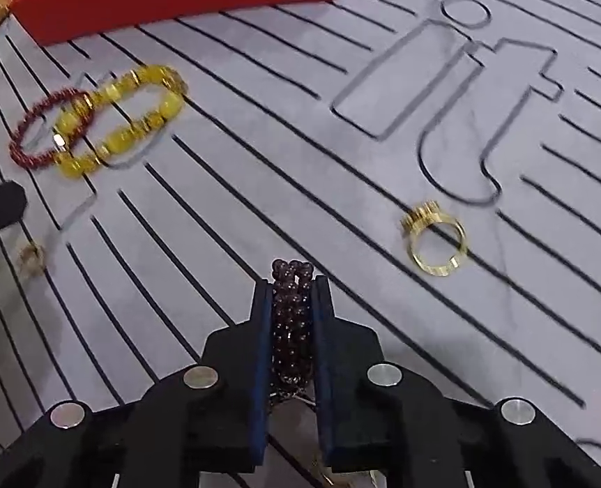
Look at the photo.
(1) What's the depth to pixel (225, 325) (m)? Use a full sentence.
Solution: The picture puts pixel (225, 325) at a depth of 0.15 meters.
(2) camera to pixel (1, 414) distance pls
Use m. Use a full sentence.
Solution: The camera sees pixel (1, 414) at a depth of 0.16 meters.
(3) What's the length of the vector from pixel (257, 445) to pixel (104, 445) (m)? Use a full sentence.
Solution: distance from pixel (257, 445) to pixel (104, 445) is roughly 0.03 meters
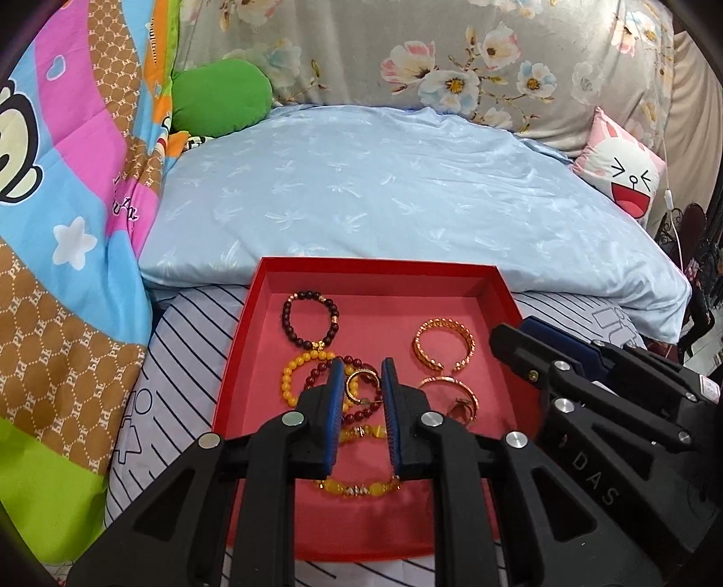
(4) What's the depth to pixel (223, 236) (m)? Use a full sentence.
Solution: The picture puts pixel (223, 236) at a depth of 0.28 meters.
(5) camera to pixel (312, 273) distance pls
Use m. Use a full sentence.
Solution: The camera sees pixel (312, 273) at a depth of 0.26 meters.
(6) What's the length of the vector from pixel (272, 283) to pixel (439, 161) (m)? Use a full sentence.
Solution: distance from pixel (272, 283) to pixel (439, 161) is roughly 0.43 meters
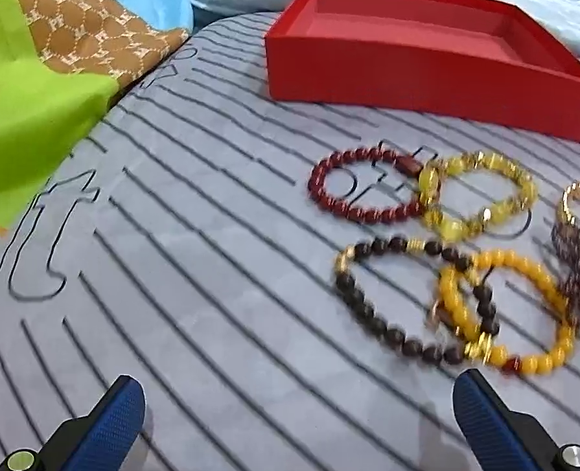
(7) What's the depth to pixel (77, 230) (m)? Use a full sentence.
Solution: The picture puts pixel (77, 230) at a depth of 0.19 meters.
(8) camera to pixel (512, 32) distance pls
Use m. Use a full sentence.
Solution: The camera sees pixel (512, 32) at a depth of 0.36 meters.
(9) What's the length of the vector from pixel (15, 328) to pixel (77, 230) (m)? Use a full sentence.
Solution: distance from pixel (15, 328) to pixel (77, 230) is roughly 0.06 meters
